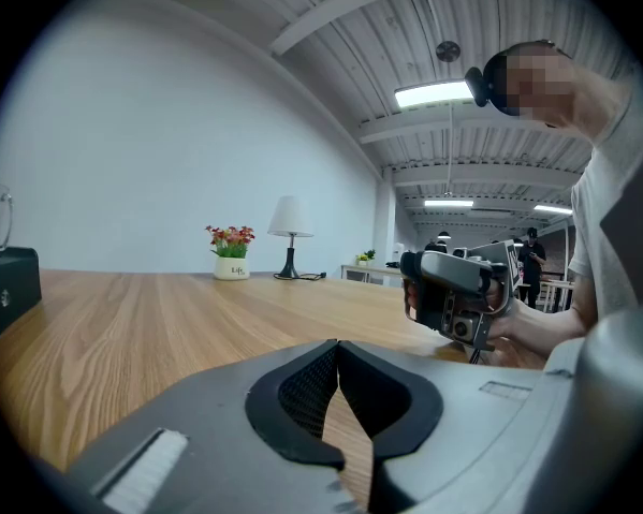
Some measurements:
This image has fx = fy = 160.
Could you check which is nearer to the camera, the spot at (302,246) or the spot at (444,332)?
spot at (444,332)
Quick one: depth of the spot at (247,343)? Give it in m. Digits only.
0.17
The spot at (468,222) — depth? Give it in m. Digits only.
3.29
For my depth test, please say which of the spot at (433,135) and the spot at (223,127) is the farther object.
spot at (433,135)
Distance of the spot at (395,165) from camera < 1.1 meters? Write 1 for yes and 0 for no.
0
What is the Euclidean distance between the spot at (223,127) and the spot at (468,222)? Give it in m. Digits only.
5.17
